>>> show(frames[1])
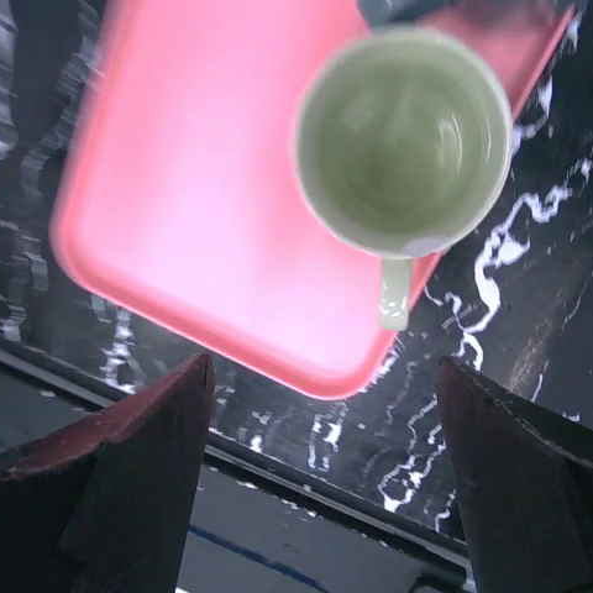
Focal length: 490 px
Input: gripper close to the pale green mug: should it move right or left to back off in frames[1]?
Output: left
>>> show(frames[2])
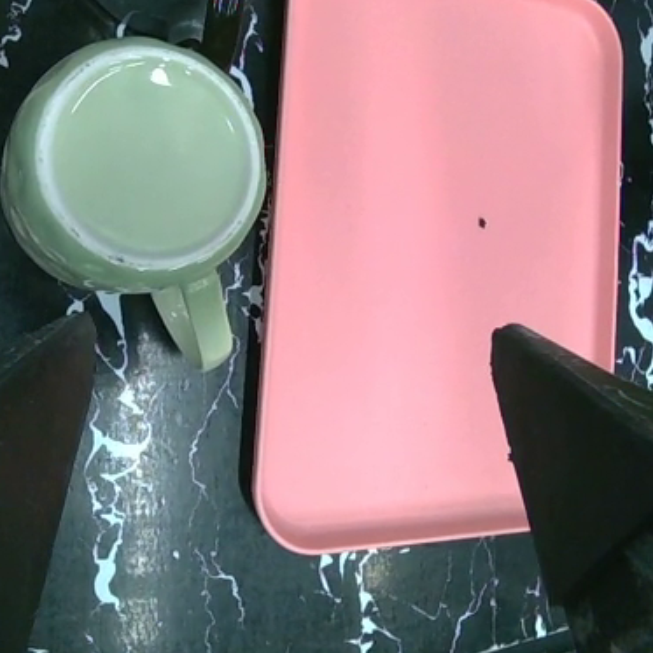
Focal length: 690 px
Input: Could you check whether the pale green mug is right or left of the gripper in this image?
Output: left
